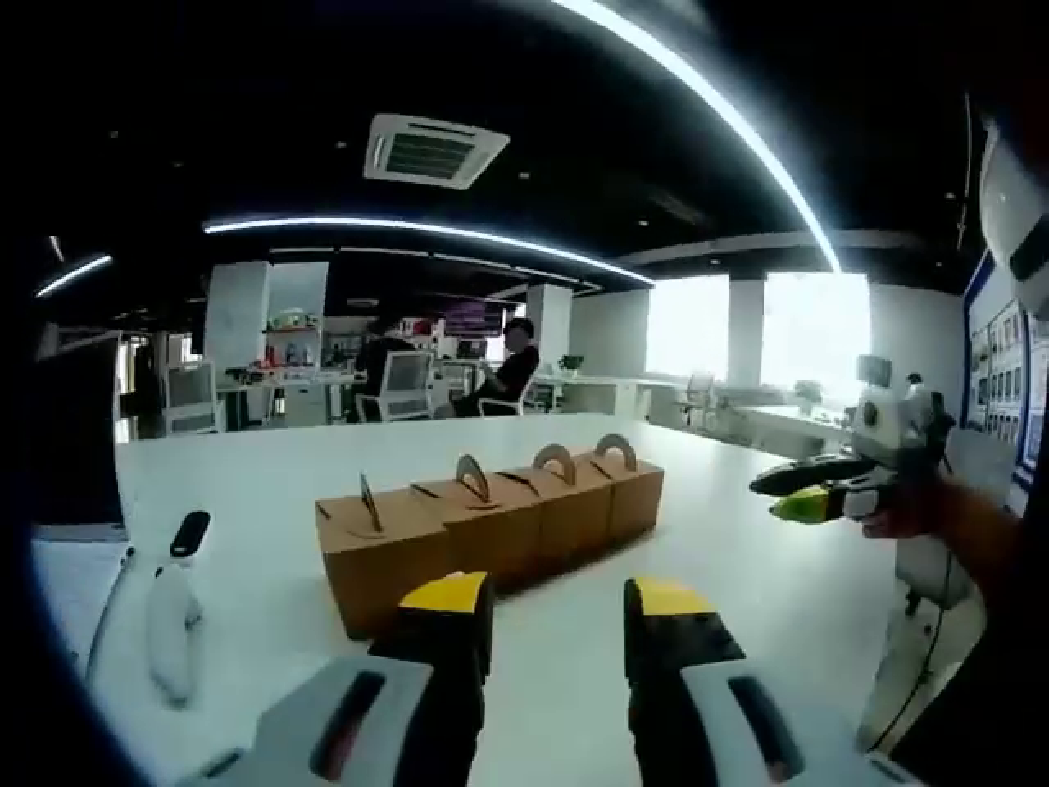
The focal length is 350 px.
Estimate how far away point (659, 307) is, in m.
4.936
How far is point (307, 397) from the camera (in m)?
2.425
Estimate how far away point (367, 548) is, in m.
0.201
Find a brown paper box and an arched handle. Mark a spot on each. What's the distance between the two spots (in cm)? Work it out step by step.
Brown paper box: pixel (489, 512), depth ~ 28.2 cm
Arched handle: pixel (554, 454), depth ~ 38.1 cm
Difference across the image ~ 6.9 cm
Depth difference = 38.1 - 28.2 = 9.9 cm
Distance = sqrt(difference across the image**2 + depth difference**2) = sqrt(6.9**2 + 9.9**2) = 12.1 cm
